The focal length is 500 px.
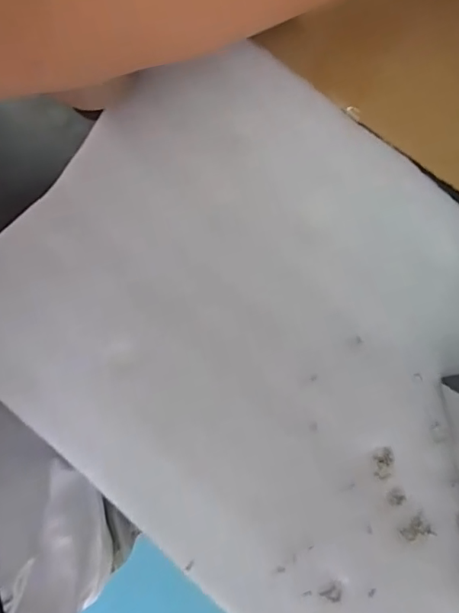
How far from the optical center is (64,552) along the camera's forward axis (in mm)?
461

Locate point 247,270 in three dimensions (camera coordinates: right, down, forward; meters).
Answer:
(0.012, -0.026, 0.328)

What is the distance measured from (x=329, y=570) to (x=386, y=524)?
43 millimetres

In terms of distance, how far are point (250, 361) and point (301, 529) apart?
10.1cm

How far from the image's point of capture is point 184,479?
1.105 ft

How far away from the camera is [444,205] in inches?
12.18

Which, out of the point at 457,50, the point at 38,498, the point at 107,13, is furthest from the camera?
the point at 38,498

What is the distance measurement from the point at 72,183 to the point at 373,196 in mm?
197

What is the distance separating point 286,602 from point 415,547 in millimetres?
83

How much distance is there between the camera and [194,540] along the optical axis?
1.109 ft

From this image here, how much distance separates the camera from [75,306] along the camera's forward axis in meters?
0.336

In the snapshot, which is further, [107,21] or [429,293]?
[429,293]

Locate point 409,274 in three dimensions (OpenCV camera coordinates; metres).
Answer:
(0.116, -0.022, 0.315)

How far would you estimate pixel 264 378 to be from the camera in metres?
0.330

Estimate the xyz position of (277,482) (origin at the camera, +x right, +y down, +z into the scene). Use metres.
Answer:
(0.031, 0.101, 0.330)

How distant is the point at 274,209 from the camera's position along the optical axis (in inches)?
12.67

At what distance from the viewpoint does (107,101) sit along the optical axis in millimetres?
316

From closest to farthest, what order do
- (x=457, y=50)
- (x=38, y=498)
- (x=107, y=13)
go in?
1. (x=107, y=13)
2. (x=457, y=50)
3. (x=38, y=498)

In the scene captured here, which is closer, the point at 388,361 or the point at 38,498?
the point at 388,361

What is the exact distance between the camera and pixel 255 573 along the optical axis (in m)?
0.336

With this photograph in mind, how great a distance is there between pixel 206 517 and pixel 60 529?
0.169 metres

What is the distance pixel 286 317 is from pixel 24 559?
0.872 ft
